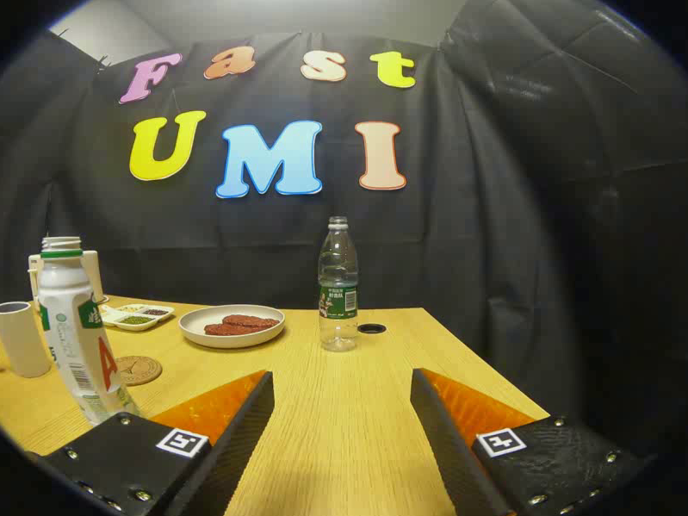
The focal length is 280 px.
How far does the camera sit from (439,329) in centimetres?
51.1

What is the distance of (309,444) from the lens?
187mm

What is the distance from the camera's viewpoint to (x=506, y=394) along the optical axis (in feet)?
0.810

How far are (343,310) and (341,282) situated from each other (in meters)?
0.047

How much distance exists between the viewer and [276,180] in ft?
2.612

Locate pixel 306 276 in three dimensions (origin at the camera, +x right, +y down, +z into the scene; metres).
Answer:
(-0.107, 0.062, 0.806)

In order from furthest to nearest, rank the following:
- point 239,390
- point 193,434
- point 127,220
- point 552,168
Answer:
1. point 127,220
2. point 552,168
3. point 239,390
4. point 193,434

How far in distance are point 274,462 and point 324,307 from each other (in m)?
0.273

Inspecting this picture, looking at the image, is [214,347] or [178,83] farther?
[178,83]

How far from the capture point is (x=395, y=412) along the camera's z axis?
24.0 cm

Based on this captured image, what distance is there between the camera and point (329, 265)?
405 millimetres

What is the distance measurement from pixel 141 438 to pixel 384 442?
0.203 metres

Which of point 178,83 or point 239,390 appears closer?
point 239,390

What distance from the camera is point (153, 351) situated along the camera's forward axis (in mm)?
343

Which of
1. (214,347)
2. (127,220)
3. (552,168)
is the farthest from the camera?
(127,220)

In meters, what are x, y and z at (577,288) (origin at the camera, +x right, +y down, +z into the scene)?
(0.661, 0.093, 0.595)

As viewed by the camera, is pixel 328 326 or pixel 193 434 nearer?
pixel 193 434

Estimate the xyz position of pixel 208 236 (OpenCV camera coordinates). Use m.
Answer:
(-0.403, -0.076, 0.774)

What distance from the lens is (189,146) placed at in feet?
2.500

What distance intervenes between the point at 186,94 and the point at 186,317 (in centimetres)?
92.5

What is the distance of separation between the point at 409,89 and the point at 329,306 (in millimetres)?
934

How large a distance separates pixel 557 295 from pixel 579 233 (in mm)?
212

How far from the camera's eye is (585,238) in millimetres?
563
